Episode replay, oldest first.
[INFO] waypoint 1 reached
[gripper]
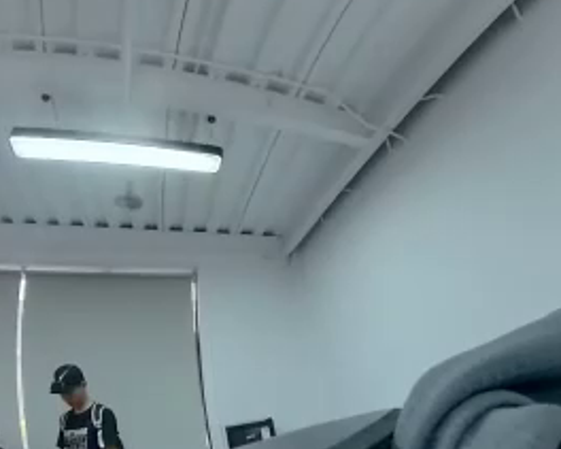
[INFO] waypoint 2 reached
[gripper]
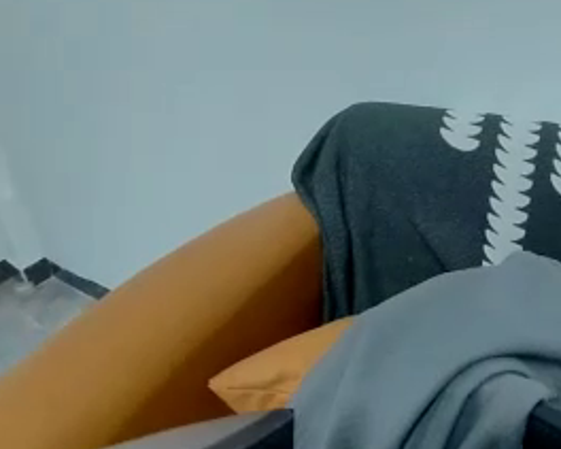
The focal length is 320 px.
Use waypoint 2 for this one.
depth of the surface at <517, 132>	0.3 m
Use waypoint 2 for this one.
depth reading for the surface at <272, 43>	0.5 m
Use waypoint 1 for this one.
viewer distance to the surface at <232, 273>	3.4 m
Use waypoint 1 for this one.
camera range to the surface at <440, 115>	1.6 m
